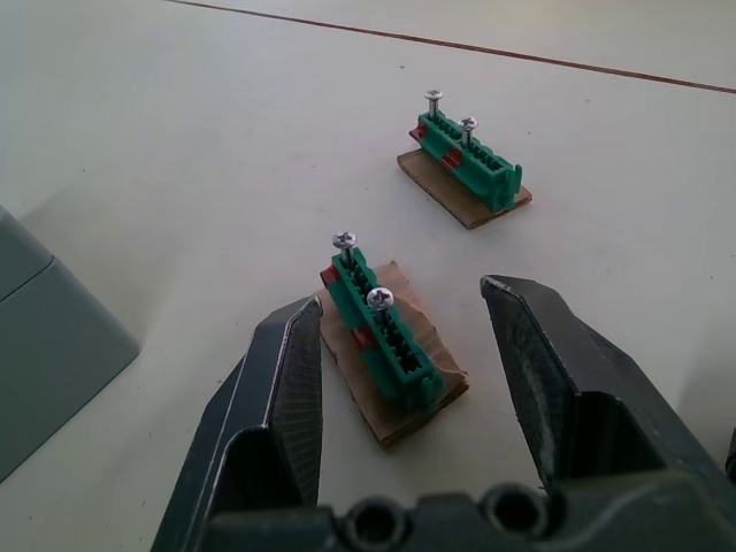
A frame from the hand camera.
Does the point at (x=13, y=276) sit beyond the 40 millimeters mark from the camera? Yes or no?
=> Yes.
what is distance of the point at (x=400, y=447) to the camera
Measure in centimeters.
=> 10.8 centimeters.
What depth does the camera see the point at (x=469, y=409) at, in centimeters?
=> 11.3 centimeters.
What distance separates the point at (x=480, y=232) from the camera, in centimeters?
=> 14.9 centimeters.
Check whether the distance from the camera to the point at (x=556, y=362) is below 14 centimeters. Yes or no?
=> Yes.
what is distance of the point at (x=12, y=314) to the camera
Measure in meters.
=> 0.098 meters.
